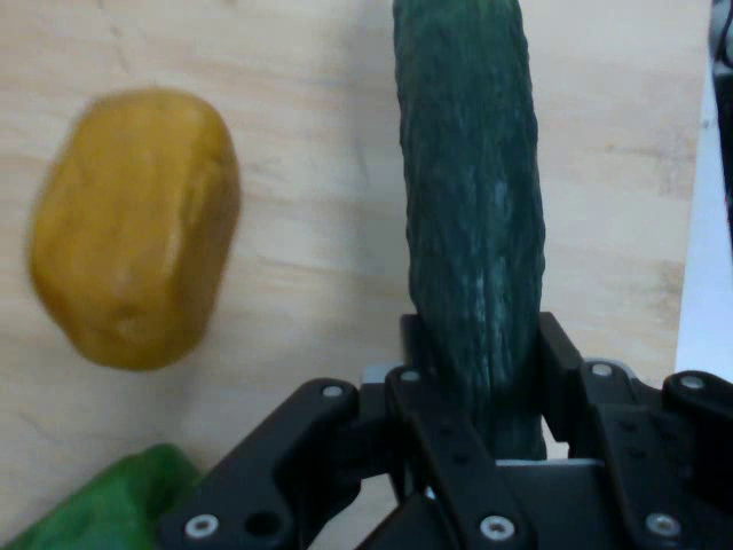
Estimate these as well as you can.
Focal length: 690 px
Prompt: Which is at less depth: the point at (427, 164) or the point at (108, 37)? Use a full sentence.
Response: When the point at (427, 164) and the point at (108, 37) are compared by distance to the camera, the closer is the point at (427, 164).

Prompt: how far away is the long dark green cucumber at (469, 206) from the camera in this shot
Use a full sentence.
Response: Relative to the camera, the long dark green cucumber at (469, 206) sits at a depth of 169 millimetres.

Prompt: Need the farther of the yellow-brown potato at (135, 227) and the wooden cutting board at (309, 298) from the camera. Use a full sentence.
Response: Ranking the yellow-brown potato at (135, 227) and the wooden cutting board at (309, 298) by depth, the farther comes out as the wooden cutting board.

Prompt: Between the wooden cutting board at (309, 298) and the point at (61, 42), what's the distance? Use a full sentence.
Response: The point at (61, 42) lies at a distance from the wooden cutting board at (309, 298) of about 127 millimetres.

